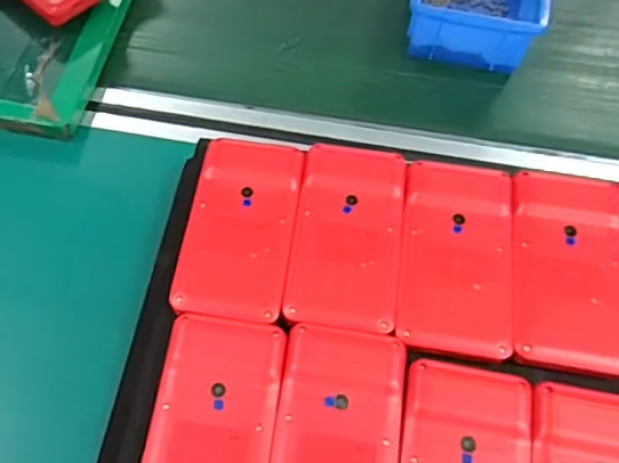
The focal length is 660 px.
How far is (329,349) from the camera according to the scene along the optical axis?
354 mm

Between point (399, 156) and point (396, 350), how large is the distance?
0.422ft

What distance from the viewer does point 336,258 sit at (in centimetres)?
38.5

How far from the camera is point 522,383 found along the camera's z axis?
13.92 inches

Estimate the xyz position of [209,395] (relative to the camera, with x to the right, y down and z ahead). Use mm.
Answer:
(-53, 85, 337)

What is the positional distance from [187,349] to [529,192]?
0.224m

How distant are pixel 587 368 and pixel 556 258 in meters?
0.063

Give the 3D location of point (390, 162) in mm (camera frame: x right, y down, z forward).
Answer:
(48, -43, 419)

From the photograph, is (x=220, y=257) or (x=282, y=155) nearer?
(x=220, y=257)

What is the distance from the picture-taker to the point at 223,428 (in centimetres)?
33.0

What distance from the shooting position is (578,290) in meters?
0.385

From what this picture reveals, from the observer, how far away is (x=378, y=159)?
41.9 cm

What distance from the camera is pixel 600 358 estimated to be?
368mm

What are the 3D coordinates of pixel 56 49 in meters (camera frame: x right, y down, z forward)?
(-0.203, -0.145, 0.506)

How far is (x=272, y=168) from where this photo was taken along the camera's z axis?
0.409 meters

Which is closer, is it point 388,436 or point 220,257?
point 388,436

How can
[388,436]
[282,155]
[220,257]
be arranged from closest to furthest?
1. [388,436]
2. [220,257]
3. [282,155]

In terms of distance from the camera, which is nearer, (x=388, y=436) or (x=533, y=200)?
(x=388, y=436)

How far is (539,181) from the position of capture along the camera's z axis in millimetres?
416

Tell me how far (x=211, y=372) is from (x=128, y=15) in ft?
1.167

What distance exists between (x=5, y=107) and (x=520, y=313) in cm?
38.2

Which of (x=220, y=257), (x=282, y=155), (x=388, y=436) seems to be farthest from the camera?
(x=282, y=155)

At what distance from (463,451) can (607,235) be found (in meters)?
0.157
